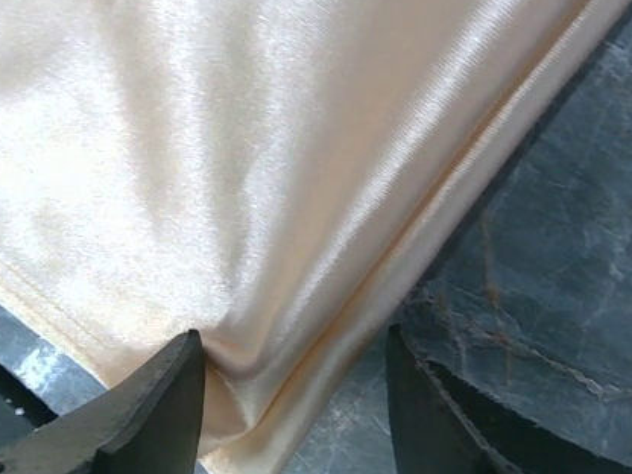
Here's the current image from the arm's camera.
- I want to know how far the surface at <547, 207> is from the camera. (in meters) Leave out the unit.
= 0.138
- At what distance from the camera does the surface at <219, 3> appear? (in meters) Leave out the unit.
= 0.144
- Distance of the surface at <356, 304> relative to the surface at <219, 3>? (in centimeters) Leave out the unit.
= 7.2
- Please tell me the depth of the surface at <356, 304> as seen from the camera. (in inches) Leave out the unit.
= 5.9
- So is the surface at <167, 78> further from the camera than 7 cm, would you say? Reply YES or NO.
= YES
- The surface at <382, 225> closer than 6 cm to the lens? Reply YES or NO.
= NO
